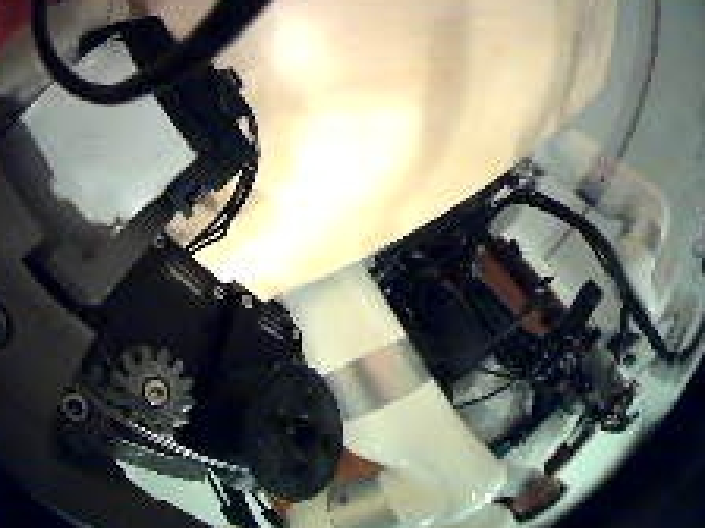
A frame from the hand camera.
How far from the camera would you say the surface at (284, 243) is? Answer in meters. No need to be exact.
About 0.15 m
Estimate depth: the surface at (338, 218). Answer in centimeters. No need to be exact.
About 16 cm
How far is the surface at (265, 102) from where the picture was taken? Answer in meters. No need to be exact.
About 0.07 m
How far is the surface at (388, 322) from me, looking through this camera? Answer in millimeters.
About 223 mm
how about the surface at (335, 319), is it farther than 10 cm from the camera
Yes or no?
Yes
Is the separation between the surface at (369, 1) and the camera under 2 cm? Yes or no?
No
